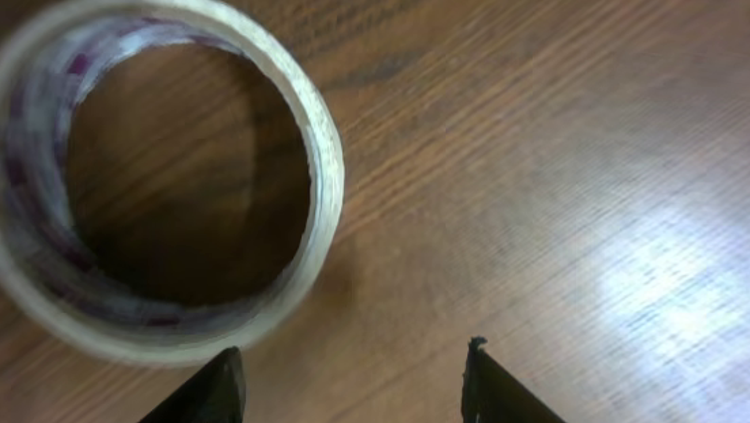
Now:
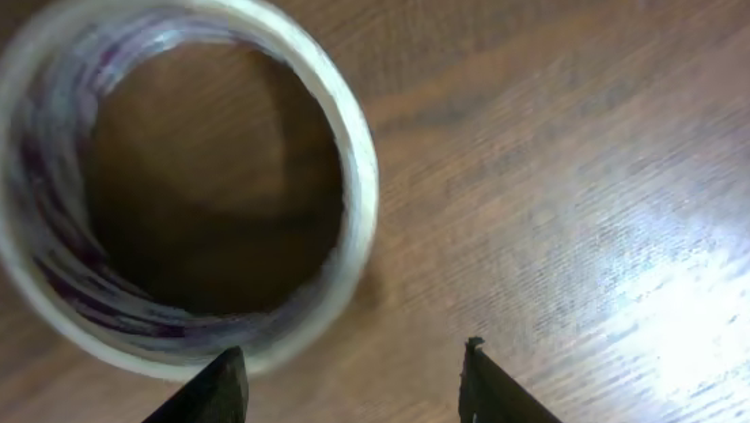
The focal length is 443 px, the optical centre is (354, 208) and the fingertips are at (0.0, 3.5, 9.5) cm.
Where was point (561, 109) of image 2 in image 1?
[482, 59]
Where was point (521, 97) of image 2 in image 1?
[444, 50]
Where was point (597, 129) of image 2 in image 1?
[517, 76]
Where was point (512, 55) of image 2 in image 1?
[433, 10]
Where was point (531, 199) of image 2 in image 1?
[463, 146]
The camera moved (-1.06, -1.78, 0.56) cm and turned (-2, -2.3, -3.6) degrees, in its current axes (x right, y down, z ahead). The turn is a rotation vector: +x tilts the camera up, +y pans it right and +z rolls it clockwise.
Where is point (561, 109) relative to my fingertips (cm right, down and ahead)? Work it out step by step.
In image 1: (482, 59)
Lens distortion: small
Without the rotation = (482, 59) rotated by (2, 2.3, 3.6) degrees = (513, 49)
Parallax in y = 49 - 109 = -60 px
Pixels from centre = 49 - 208 = -159 px
Depth = (focal length · move down - pixels from centre · move ahead) / parallax = (443 · (-1.78) - (-159) · 0.56) / (-60) = (-788.54 - (-89.04)) / (-60) = -699.5 / (-60) = 11.7 cm
Right of the camera = (x - centre x) · depth / focal length = (561 - 354) · 11.7 / 443 = 5.5 cm
Down from the camera = (y - centre y) · depth / focal length = (109 - 208) · 11.7 / 443 = -2.6 cm
From the fingertips = (right, down, depth) - fingertips = (5.5, -2.6, 11.7) - (0.0, 3.5, 9.5) = (5.5, -6.1, 2.2) cm
Between the fingers? no
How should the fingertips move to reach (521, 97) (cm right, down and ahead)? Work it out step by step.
In image 1: (444, 50)
Lens distortion: small
Without the rotation = (444, 50) rotated by (2, 2.3, 3.6) degrees = (474, 37)
Parallax in y = 37 - 97 = -60 px
Pixels from centre = 37 - 208 = -171 px
Depth = (focal length · move down - pixels from centre · move ahead) / parallax = (443 · (-1.78) - (-171) · 0.56) / (-60) = (-788.54 - (-95.76)) / (-60) = -692.78 / (-60) = 11.5 cm
Right of the camera = (x - centre x) · depth / focal length = (521 - 354) · 11.5 / 443 = 4.3 cm
Down from the camera = (y - centre y) · depth / focal length = (97 - 208) · 11.5 / 443 = -2.9 cm
From the fingertips = (right, down, depth) - fingertips = (4.3, -2.9, 11.5) - (0.0, 3.5, 9.5) = (4.3, -6.4, 2.0) cm
Between the fingers? no
